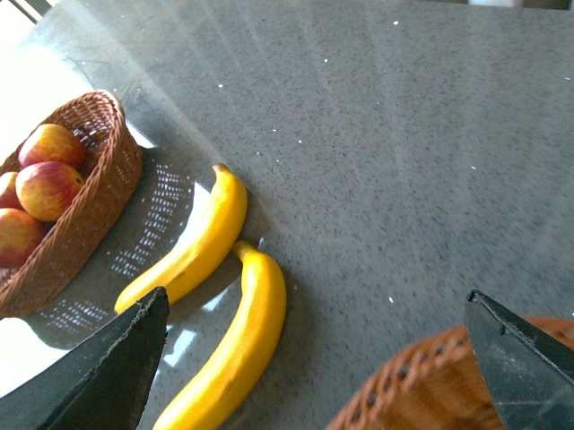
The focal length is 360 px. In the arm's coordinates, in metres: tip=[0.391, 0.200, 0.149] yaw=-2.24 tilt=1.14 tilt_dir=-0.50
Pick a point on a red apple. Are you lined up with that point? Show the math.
Red apple: at (48, 185)
Going straight down, the gripper lands at: (377, 378)
Offset right in the picture ≈ -0.349 m
Offset up in the picture ≈ 0.221 m
Picture right, in the arm's axes = (cos(yaw), sin(yaw)) = (cos(-2.24), sin(-2.24)) = (-0.620, -0.784)
Picture up, in the arm's axes = (-sin(yaw), cos(yaw)) = (0.784, -0.620)
Move = offset right × picture right + offset up × picture up = -0.349 × (-0.620, -0.784) + 0.221 × (0.784, -0.620) = (0.390, 0.137) m
Goal = tip + move = (0.391, 0.200) + (0.390, 0.137) = (0.781, 0.337) m
Length of the move = √(0.390² + 0.137²) = 0.413 m
Lined up (within 0.02 m)? 0.413 ≥ 0.02, so no
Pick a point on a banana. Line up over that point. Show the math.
Banana: at (242, 356)
Going straight down, the gripper lands at: (377, 378)
Offset right in the picture ≈ -0.102 m
Offset up in the picture ≈ 0.025 m
Picture right, in the arm's axes = (cos(yaw), sin(yaw)) = (cos(-2.24), sin(-2.24)) = (-0.620, -0.784)
Picture up, in the arm's axes = (-sin(yaw), cos(yaw)) = (0.784, -0.620)
Move = offset right × picture right + offset up × picture up = -0.102 × (-0.620, -0.784) + 0.025 × (0.784, -0.620) = (0.083, 0.064) m
Goal = tip + move = (0.391, 0.200) + (0.083, 0.064) = (0.474, 0.264) m
Length of the move = √(0.083² + 0.064²) = 0.105 m
Already lined up (within 0.02 m)? 0.105 ≥ 0.02, so no
